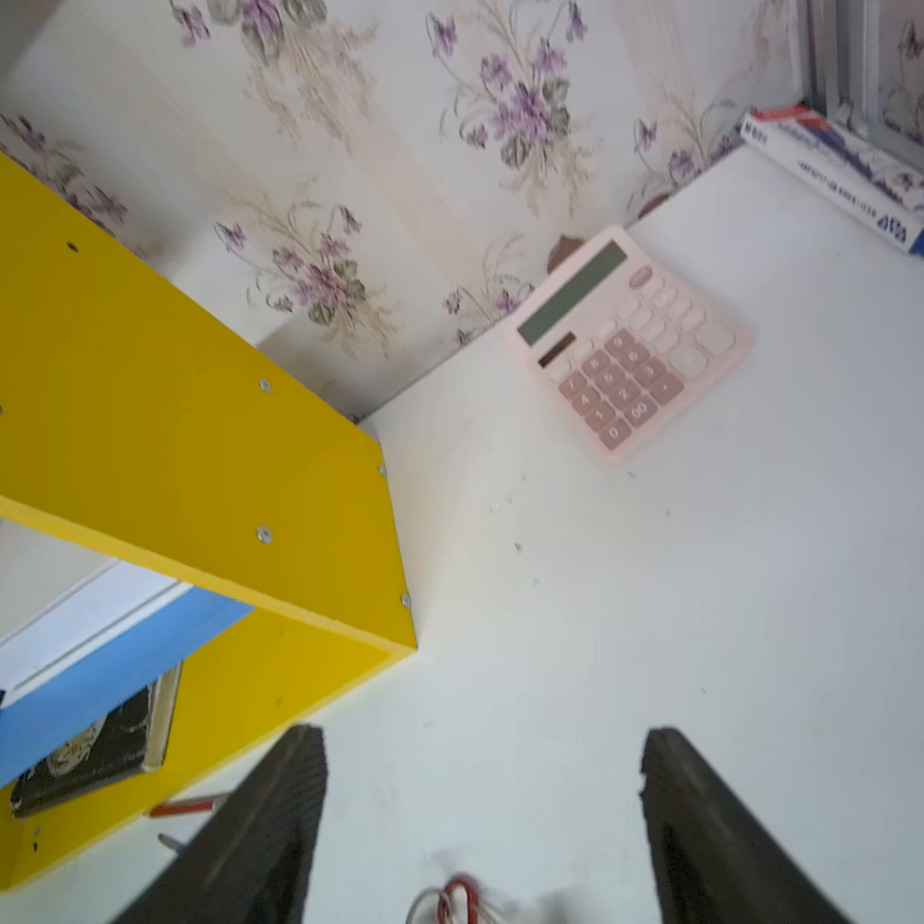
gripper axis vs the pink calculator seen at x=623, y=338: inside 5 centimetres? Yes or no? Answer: no
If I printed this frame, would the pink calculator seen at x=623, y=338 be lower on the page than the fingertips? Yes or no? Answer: no
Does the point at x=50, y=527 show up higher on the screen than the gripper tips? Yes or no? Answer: yes
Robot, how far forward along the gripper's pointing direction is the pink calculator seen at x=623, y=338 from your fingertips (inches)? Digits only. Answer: 12.1
